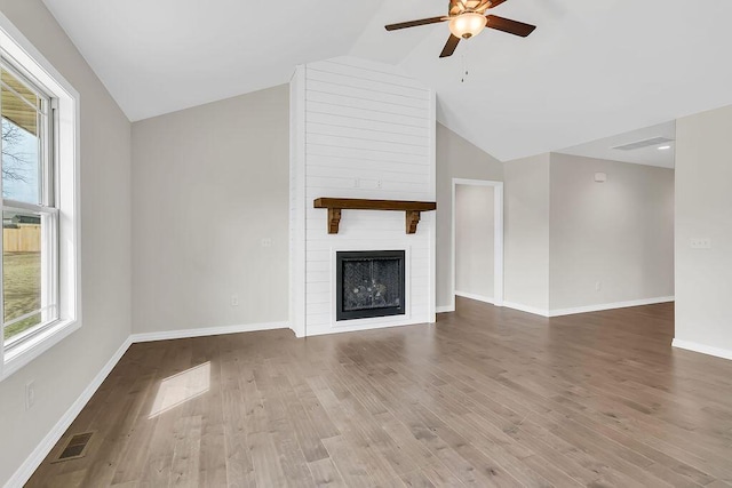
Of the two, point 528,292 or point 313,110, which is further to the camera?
point 528,292

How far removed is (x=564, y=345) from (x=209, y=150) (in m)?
4.71

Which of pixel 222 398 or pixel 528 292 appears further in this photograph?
pixel 528 292

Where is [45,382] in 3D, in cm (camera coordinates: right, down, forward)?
(-180, 78, 213)

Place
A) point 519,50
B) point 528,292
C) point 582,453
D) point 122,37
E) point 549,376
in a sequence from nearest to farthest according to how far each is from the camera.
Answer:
point 582,453 < point 122,37 < point 549,376 < point 519,50 < point 528,292

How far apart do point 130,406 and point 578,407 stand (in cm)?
320

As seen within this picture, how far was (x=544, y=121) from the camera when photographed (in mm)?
4992

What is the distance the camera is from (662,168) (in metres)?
6.71

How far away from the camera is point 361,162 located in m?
4.90

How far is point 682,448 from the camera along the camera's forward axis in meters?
2.19

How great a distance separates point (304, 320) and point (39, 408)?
2.73 meters

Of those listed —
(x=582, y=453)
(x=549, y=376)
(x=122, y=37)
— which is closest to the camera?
(x=582, y=453)

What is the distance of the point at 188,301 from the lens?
4.55 meters

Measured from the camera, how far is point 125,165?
4.05 m

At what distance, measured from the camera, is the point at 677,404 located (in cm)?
277

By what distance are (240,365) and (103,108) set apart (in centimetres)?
258

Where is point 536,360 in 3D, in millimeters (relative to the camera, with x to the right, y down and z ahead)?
(1678, 1145, 3725)

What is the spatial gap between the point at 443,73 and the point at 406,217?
189 cm

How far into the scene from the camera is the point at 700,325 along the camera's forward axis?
403cm

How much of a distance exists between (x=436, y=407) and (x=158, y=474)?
1746mm

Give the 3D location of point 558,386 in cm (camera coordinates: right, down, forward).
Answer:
(156, 116, 308)

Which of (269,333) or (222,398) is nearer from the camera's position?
(222,398)

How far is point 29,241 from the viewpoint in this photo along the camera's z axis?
227 centimetres
